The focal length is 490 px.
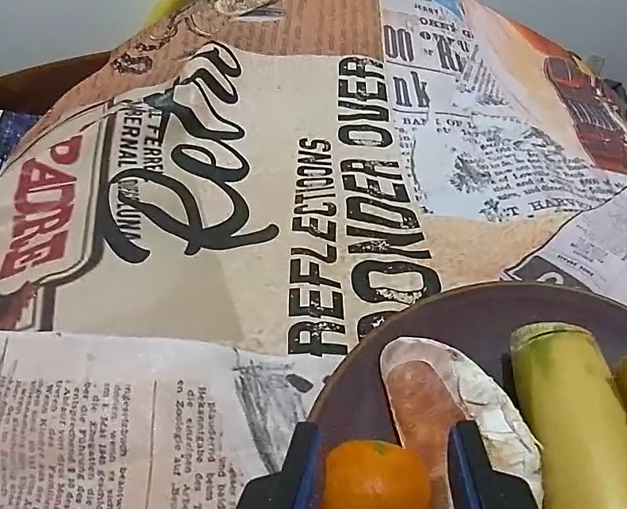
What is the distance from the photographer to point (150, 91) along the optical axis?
374 mm

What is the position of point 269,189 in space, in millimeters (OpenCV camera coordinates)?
(-27, -40, 294)

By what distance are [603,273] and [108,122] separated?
319 millimetres

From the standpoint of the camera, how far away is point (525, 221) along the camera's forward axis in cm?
27.0

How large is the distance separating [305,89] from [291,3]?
0.145 m

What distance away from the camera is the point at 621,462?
0.118 meters

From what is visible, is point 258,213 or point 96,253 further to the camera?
point 258,213

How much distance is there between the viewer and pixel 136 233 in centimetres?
23.3

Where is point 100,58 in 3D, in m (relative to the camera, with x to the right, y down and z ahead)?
(-0.355, -0.324, 0.697)

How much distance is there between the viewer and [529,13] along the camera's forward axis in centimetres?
134.3

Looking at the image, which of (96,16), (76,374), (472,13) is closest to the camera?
(76,374)

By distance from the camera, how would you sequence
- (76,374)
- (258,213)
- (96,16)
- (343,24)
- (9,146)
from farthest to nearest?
1. (96,16)
2. (9,146)
3. (343,24)
4. (258,213)
5. (76,374)

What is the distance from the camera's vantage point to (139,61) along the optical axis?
0.481m

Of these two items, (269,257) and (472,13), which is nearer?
(269,257)

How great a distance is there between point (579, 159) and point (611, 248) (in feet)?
0.421

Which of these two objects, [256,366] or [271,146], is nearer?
[256,366]

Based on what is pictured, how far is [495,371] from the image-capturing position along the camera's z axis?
16.5cm

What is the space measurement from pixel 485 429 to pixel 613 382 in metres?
0.053

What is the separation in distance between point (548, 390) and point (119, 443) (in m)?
0.148

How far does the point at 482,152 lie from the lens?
13.66 inches

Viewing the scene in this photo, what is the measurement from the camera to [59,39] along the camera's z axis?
119.6 cm

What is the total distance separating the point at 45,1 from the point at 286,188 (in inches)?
51.57

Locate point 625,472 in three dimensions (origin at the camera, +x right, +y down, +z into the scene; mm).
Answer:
(94, 65, 115)
